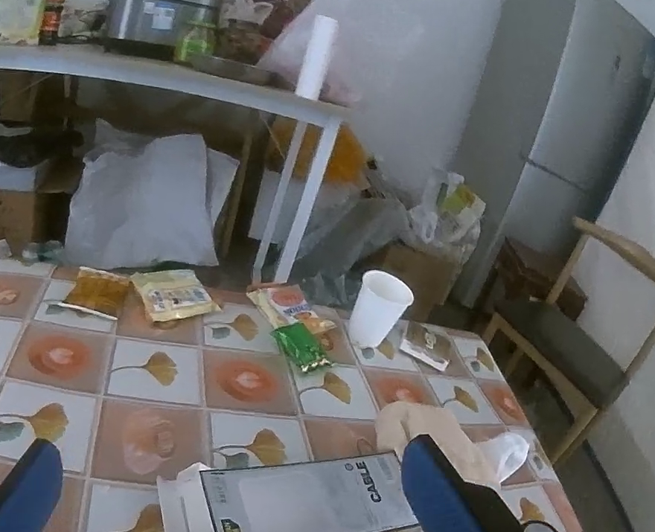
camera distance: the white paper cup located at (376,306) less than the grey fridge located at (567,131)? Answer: yes
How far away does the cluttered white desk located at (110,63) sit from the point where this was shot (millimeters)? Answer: ~808 mm
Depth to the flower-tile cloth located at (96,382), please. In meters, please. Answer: ~0.383 m
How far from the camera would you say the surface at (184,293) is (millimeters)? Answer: ~539 mm
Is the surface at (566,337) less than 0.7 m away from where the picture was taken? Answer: no
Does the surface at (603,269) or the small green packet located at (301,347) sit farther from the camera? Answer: the surface at (603,269)
